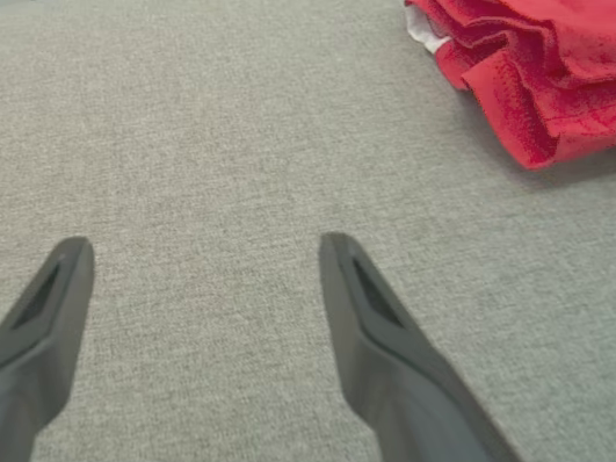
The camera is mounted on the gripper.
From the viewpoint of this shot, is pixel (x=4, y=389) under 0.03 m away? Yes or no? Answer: No
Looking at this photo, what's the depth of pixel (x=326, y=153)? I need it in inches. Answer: 9 in
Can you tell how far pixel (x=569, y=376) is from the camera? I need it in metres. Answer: 0.18 m
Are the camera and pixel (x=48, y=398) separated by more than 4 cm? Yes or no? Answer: Yes
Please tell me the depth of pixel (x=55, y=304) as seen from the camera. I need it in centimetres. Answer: 9 cm
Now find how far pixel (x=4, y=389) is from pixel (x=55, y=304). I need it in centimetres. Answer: 2 cm
